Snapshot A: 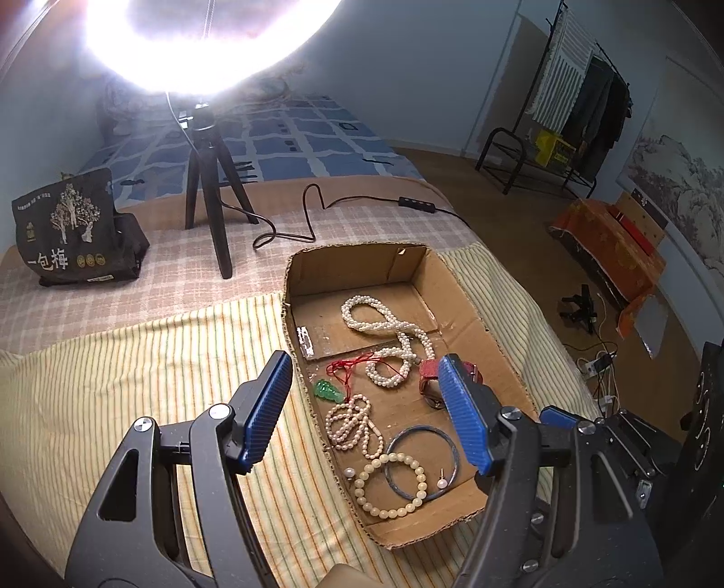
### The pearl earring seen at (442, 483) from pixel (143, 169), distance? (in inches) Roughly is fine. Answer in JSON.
{"estimate_in": 30}

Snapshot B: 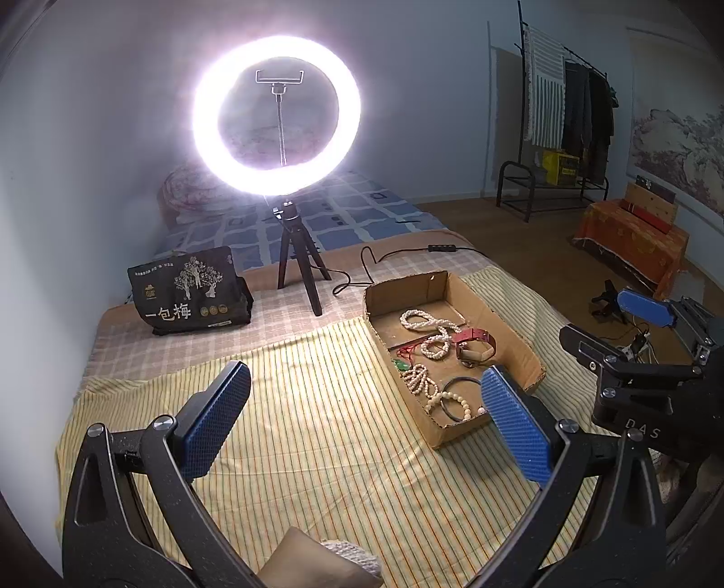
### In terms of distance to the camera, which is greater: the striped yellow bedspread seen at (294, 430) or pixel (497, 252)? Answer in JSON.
{"estimate": "pixel (497, 252)"}

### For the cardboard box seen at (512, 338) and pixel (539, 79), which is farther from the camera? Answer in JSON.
{"estimate": "pixel (539, 79)"}

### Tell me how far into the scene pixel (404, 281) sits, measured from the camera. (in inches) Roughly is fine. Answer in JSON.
{"estimate_in": 18}

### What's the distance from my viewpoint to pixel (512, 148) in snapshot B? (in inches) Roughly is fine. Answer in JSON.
{"estimate_in": 75}

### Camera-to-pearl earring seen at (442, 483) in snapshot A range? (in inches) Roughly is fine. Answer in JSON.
{"estimate_in": 7}

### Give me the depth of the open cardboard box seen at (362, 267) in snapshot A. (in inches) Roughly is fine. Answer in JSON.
{"estimate_in": 12}

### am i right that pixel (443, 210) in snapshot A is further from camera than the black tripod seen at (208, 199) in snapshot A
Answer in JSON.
{"estimate": true}

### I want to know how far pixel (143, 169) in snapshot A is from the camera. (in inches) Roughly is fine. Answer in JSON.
{"estimate_in": 18}

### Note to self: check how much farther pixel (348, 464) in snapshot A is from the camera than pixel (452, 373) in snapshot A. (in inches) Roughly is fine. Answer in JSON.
{"estimate_in": 4}

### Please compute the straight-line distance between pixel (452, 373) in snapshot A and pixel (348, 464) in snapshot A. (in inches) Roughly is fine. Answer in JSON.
{"estimate_in": 6}

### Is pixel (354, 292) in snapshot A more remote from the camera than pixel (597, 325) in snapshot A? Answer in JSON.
{"estimate": false}

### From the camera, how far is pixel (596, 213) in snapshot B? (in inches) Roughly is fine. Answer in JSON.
{"estimate_in": 45}

